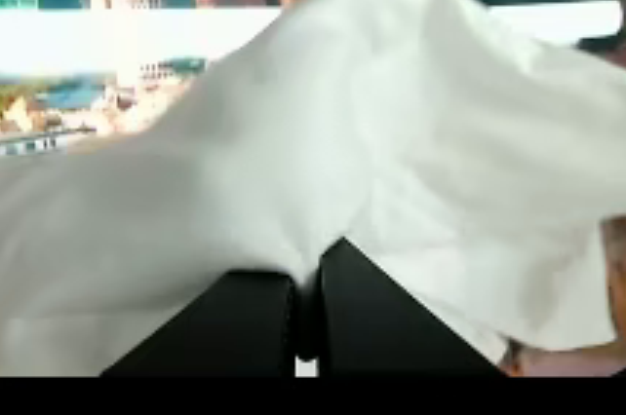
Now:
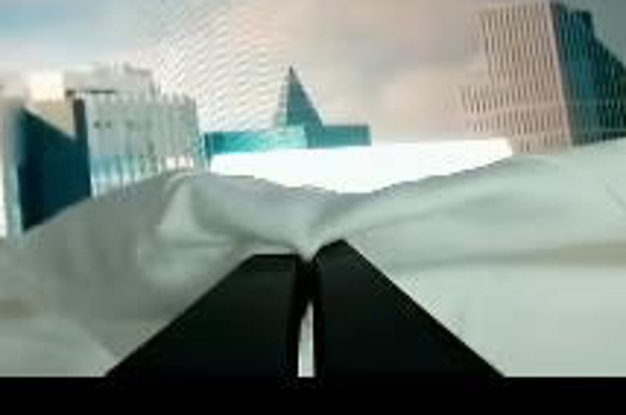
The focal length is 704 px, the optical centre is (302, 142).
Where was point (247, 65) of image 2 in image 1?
out of view
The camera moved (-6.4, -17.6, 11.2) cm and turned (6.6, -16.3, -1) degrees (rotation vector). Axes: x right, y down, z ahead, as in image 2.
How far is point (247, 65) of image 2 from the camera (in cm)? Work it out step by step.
Same point in image 1: out of view, so can't triangulate
Depth by eye ≈ 28.9 cm
